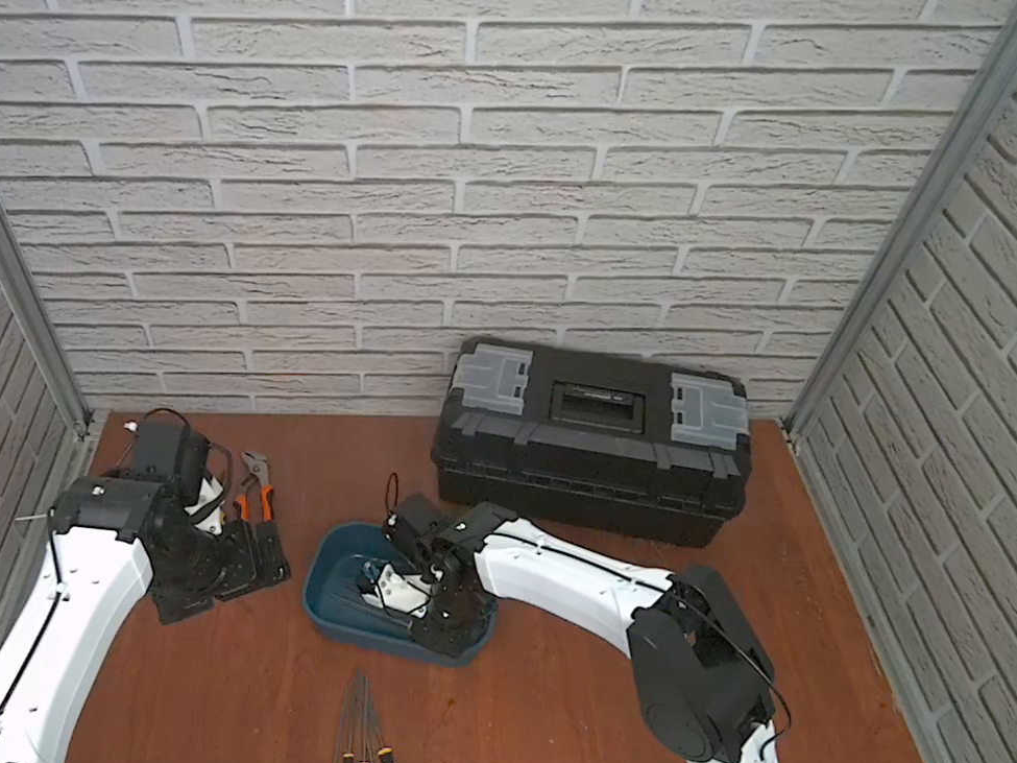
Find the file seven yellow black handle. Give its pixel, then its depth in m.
(437, 636), 0.860 m
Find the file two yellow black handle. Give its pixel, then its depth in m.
(346, 762), 0.872 m
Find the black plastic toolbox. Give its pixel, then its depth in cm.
(574, 439), 97.4 cm
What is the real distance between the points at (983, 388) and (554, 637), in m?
0.579
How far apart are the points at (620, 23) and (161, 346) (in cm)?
75.5
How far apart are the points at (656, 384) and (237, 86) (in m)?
0.648
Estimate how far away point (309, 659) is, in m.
0.961
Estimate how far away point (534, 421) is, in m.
0.986
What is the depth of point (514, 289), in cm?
109.2
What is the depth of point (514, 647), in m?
0.978
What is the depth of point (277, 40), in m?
0.831
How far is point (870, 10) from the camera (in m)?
0.807
